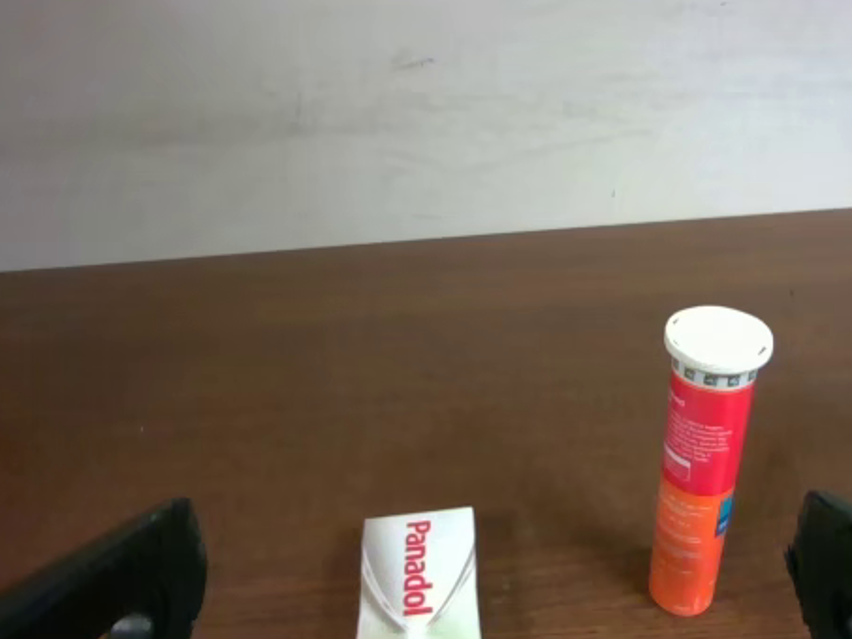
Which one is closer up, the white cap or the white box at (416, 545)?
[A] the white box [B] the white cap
B
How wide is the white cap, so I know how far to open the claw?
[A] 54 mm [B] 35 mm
B
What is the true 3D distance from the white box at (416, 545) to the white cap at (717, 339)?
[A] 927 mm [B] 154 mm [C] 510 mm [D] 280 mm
B
